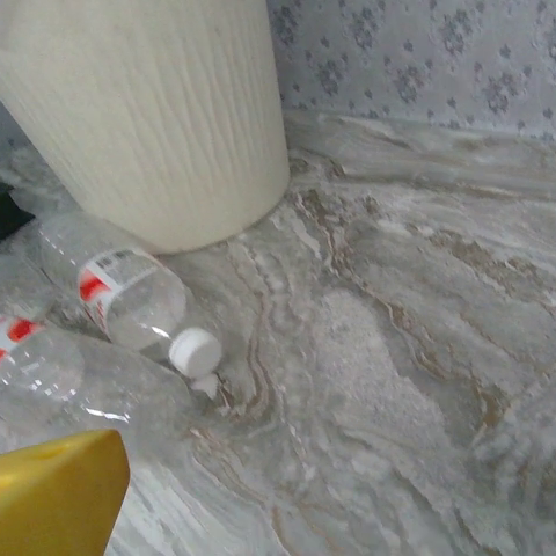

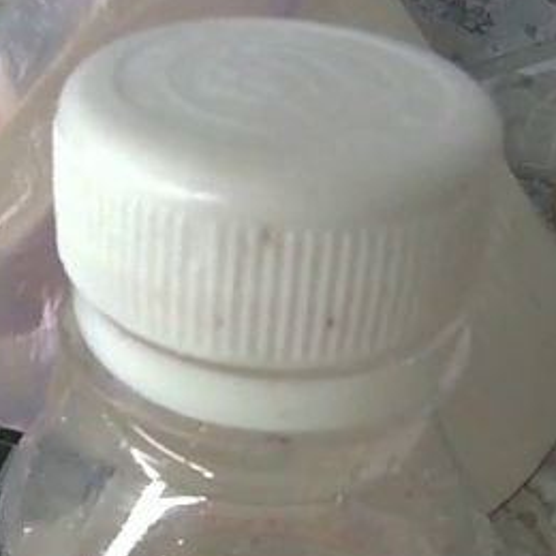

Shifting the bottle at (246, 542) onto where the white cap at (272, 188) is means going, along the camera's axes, 0 centimeters to the right, 3 centimeters up and 1 centimeter back.
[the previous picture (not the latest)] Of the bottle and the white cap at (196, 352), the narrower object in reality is the white cap.
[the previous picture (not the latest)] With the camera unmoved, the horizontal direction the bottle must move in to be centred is right.
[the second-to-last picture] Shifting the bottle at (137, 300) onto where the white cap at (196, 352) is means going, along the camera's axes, 5 centimeters to the right, 3 centimeters down and 2 centimeters back.
